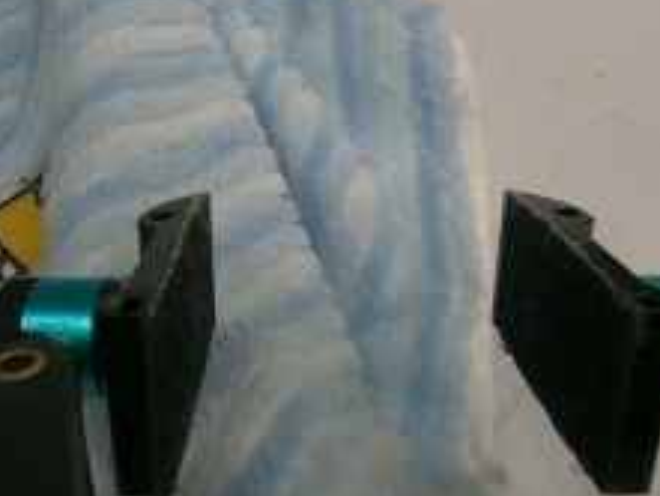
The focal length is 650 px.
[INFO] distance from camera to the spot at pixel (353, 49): 7 in
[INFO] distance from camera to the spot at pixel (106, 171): 5 in
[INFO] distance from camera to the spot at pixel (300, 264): 5 in
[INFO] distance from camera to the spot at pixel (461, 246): 5 in
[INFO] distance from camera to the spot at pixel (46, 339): 3 in
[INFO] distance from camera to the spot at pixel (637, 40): 8 in
